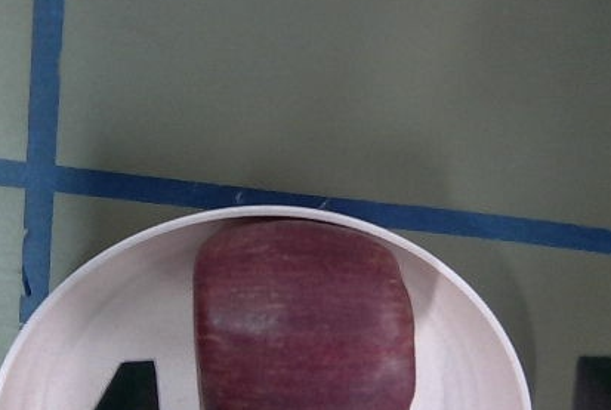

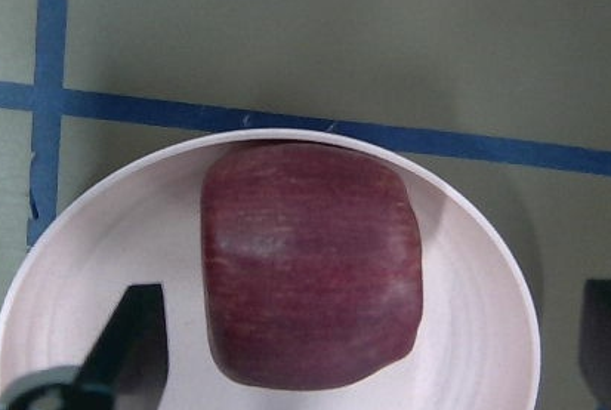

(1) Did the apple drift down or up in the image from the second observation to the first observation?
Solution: down
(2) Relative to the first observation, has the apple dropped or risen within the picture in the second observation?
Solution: risen
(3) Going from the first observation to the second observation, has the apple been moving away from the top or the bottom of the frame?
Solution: the bottom
